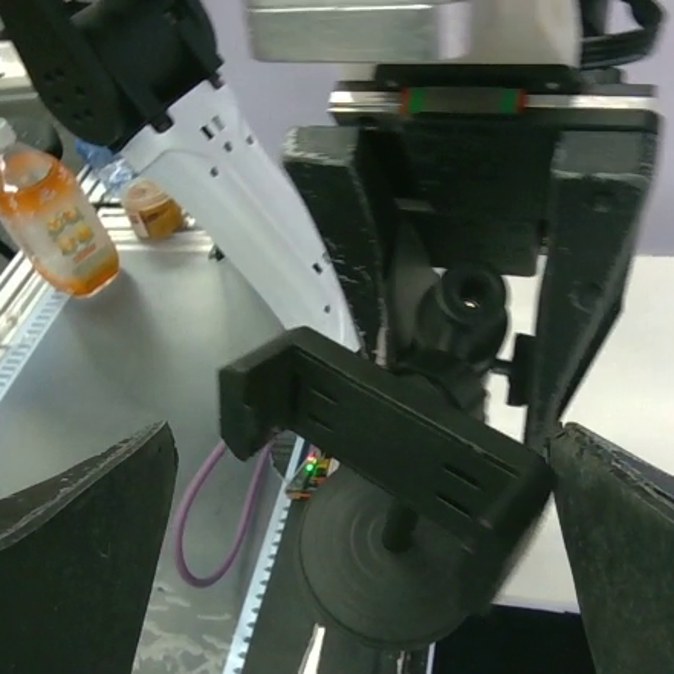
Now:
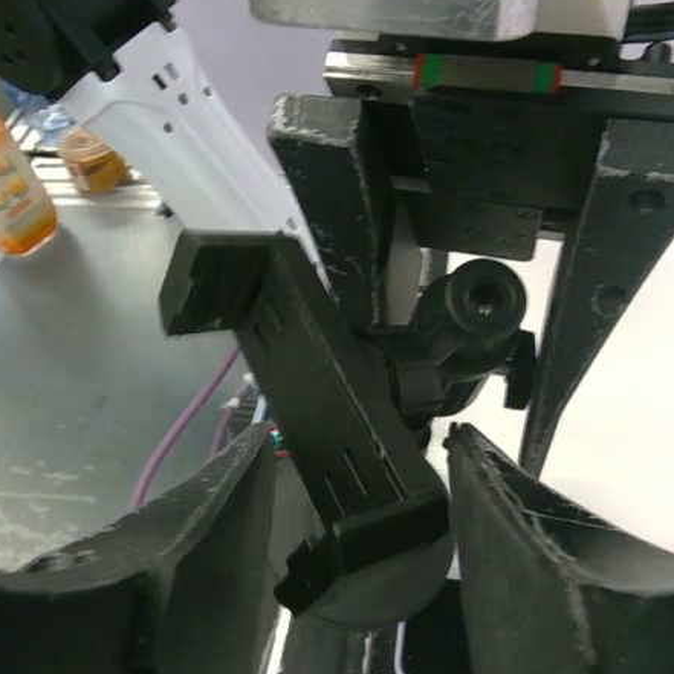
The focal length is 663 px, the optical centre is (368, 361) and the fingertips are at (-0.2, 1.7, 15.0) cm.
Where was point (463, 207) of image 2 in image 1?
[463, 224]
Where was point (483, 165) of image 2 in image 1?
[469, 181]
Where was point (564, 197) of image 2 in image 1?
[544, 208]
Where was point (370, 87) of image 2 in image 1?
[369, 118]
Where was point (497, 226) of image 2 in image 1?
[495, 242]
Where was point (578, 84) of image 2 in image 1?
[540, 105]
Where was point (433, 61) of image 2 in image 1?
[416, 93]
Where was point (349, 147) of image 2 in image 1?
[347, 166]
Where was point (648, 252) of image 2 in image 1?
[612, 248]
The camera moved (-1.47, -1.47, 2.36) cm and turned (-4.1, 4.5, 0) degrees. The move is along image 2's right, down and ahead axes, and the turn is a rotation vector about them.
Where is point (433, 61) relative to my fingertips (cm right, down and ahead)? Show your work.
In image 1: (416, 93)
Lens distortion: small
Corrected for the turn = (416, 93) rotated by (4.1, -4.5, 0) degrees = (365, 37)
Shift in x = 365 - 433 = -68 px
Pixels from centre = 365 - 368 = -3 px
Depth = (focal length * move right - pixels from centre * move ahead) / shift = (663 * (-1.47) - (-3) * 2.36) / (-68) = (-974.61 - (-7.08)) / (-68) = -967.53 / (-68) = 14.2 cm
Right of the camera = (x - centre x) * depth / focal length = (433 - 368) * 14.2 / 663 = 1.4 cm
Down from the camera = (y - centre y) * depth / focal length = (61 - 361) * 14.2 / 663 = -6.4 cm
From the fingertips = (right, down, depth) - fingertips = (1.4, -6.4, 14.2) - (-0.2, 1.7, 15.0) = (1.6, -8.1, -0.8) cm
Is that point where the fingertips would close? no
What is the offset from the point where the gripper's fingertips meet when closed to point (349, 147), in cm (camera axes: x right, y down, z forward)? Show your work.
In image 1: (347, 166)
Lens distortion: small
Corrected for the turn = (347, 166) rotated by (4.1, -4.5, 0) degrees = (293, 112)
Shift in x = 293 - 349 = -56 px
Pixels from centre = 293 - 368 = -75 px
Depth = (focal length * move right - pixels from centre * move ahead) / shift = (663 * (-1.47) - (-75) * 2.36) / (-56) = (-974.61 - (-177)) / (-56) = -797.61 / (-56) = 14.2 cm
Right of the camera = (x - centre x) * depth / focal length = (349 - 368) * 14.2 / 663 = -0.4 cm
Down from the camera = (y - centre y) * depth / focal length = (147 - 361) * 14.2 / 663 = -4.6 cm
From the fingertips = (right, down, depth) - fingertips = (-0.4, -4.6, 14.2) - (-0.2, 1.7, 15.0) = (-0.2, -6.3, -0.8) cm
Is that point where the fingertips would close? no
